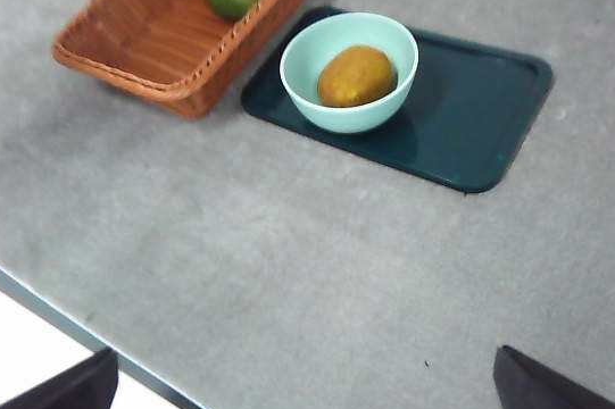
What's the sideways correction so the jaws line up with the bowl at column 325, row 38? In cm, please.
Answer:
It's 1.9cm right.
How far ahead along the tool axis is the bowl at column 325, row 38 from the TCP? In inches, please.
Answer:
Close to 16.3in.
